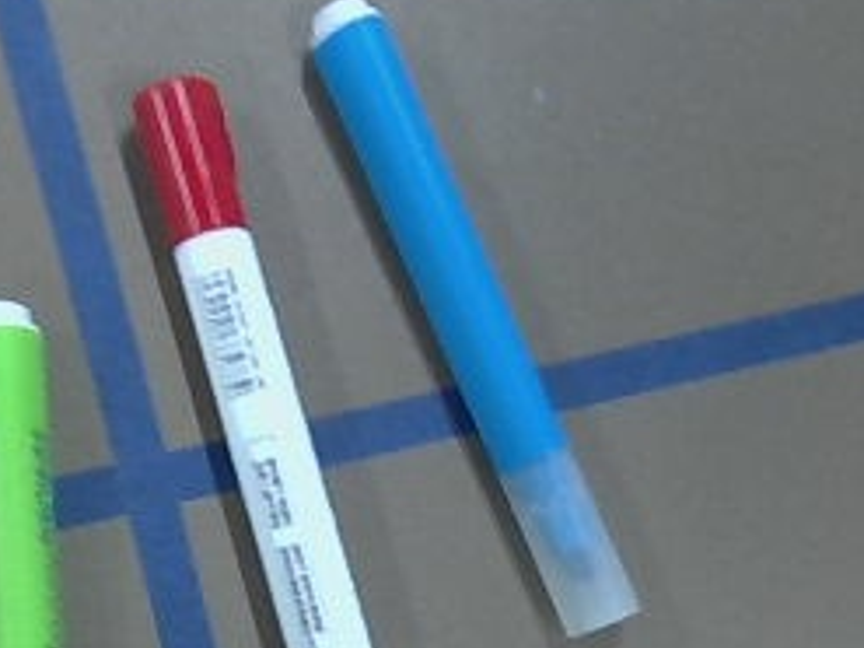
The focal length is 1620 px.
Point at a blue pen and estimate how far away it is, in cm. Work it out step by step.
Pixel: (358, 57)
Opposite edges: (333, 1), (604, 624)
Size in the image = √((604 − 333)² + (624 − 1)²) = 679 px
True size ≈ 13.1 cm
Distance from the camera = focal length × true size / size in the image = 1620 × 13.1 / 679 = 31.3 cm
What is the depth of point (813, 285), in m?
0.34
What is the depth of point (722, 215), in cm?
33.8
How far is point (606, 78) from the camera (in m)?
0.34
